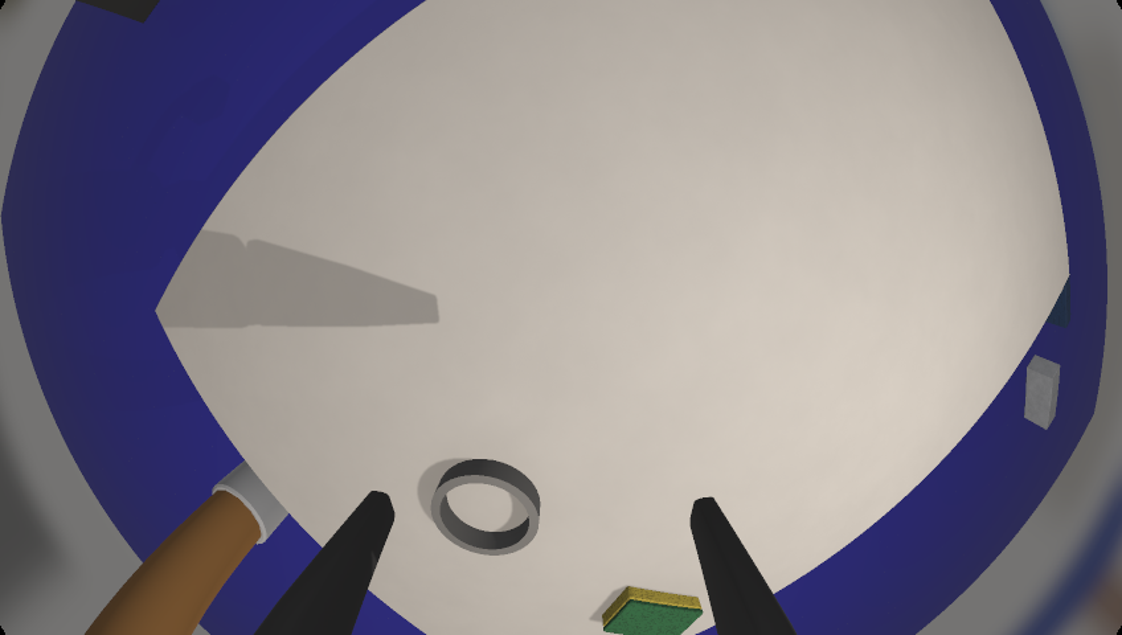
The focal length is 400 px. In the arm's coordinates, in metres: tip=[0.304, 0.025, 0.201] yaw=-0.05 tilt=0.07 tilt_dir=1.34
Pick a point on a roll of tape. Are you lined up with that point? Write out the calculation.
Roll of tape: at (478, 536)
Going straight down, the gripper lands at: (552, 352)
Error right in the image ≈ -0.070 m
Error up in the image ≈ -0.175 m
Image right, in the arm's axes = (cos(yaw), sin(yaw)) = (cos(-0.05), sin(-0.05)) = (0.999, -0.050)
Image up, in the arm's axes = (-sin(yaw), cos(yaw)) = (0.050, 0.999)
Move = error right × image right + error up × image up = -0.070 × (0.999, -0.050) + (-0.175) × (0.050, 0.999) = (-0.079, -0.171) m
Target = tip + move = (0.304, 0.025) + (-0.079, -0.171) = (0.225, -0.146) m
Length of the move = √((-0.079)² + (-0.171)²) = 0.188 m
Lined up (within 0.02 m)? 0.188 ≥ 0.02, so no
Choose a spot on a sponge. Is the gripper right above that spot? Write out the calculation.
Sponge: at (650, 613)
Going straight down, the gripper lands at: (552, 352)
Error right in the image ≈ 0.097 m
Error up in the image ≈ -0.281 m
Image right, in the arm's axes = (cos(yaw), sin(yaw)) = (cos(-0.05), sin(-0.05)) = (0.999, -0.050)
Image up, in the arm's axes = (-sin(yaw), cos(yaw)) = (0.050, 0.999)
Move = error right × image right + error up × image up = 0.097 × (0.999, -0.050) + (-0.281) × (0.050, 0.999) = (0.083, -0.286) m
Target = tip + move = (0.304, 0.025) + (0.083, -0.286) = (0.387, -0.261) m
Length of the move = √(0.083² + (-0.286)²) = 0.298 m
Lined up (within 0.02 m)? 0.298 ≥ 0.02, so no
